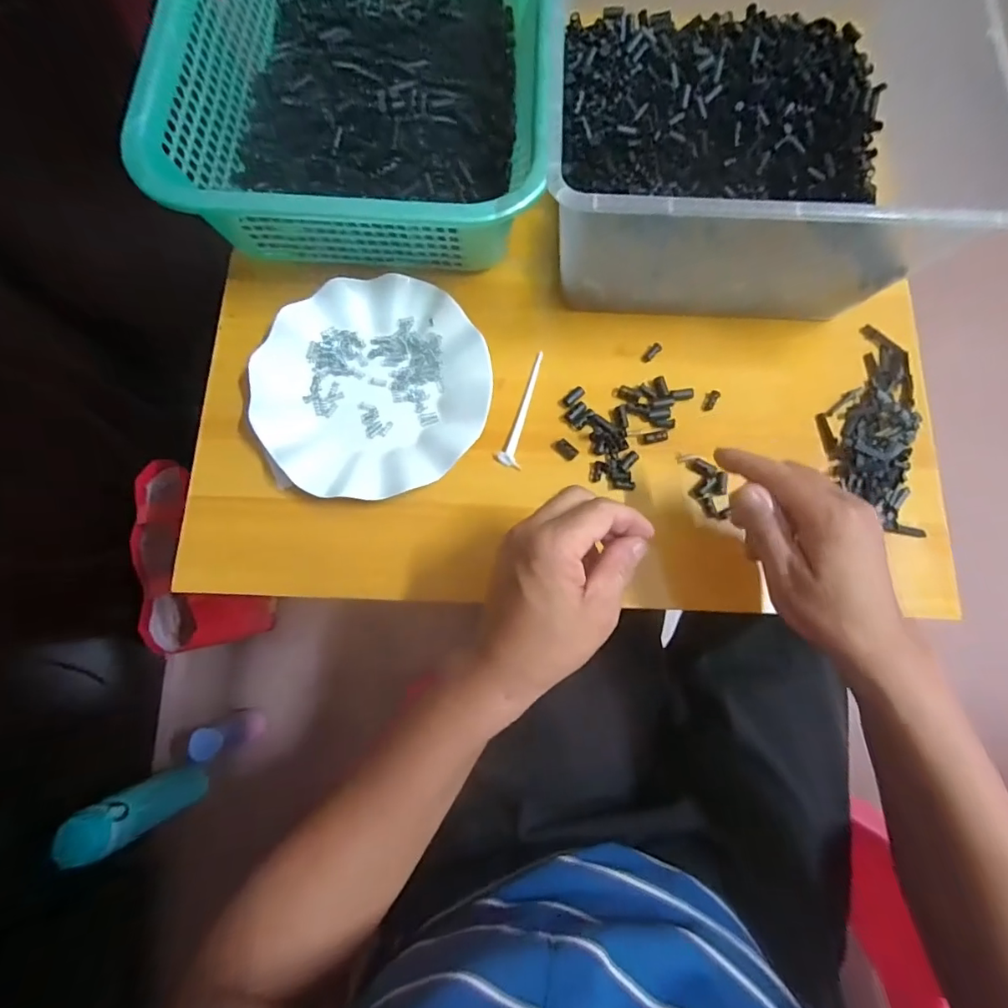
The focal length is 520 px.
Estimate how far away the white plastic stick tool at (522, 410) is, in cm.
42.4
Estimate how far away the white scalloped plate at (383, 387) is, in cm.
41.6
